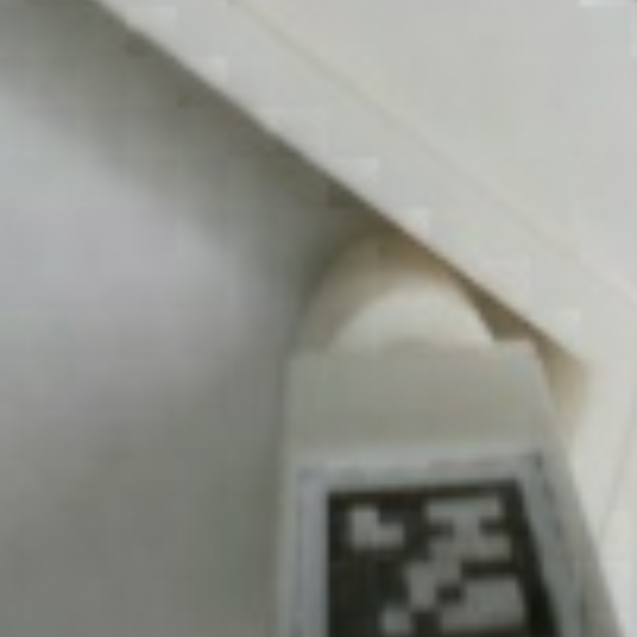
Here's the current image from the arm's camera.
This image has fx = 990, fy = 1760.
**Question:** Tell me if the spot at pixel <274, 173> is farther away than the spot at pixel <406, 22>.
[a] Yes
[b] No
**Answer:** a

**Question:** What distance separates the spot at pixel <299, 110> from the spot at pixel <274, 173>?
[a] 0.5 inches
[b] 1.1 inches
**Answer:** b

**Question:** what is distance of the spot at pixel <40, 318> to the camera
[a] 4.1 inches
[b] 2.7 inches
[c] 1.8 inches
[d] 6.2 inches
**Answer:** d

